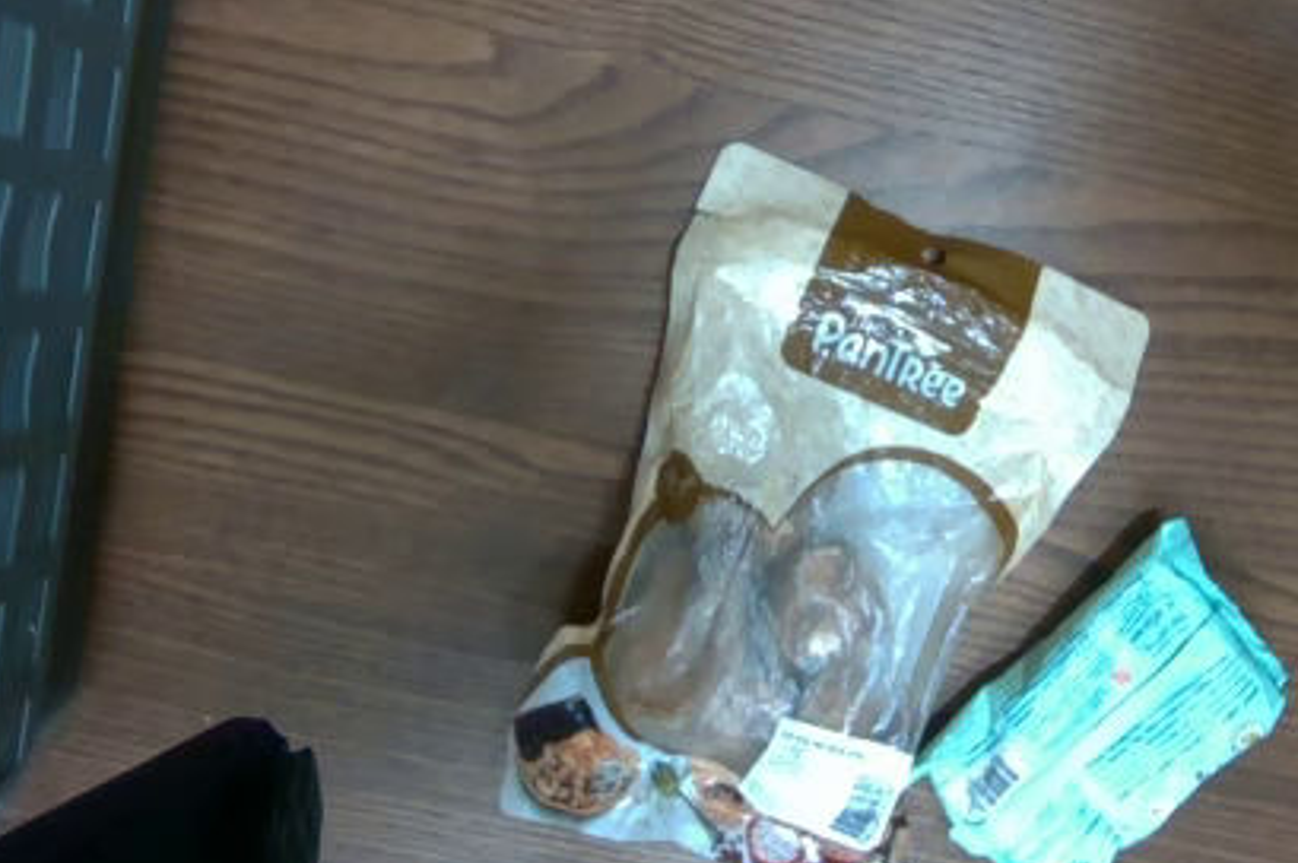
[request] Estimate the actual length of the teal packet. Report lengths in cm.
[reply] 12.2
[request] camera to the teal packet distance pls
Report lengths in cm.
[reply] 34.1
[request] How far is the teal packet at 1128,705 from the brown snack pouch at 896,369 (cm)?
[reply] 13.6
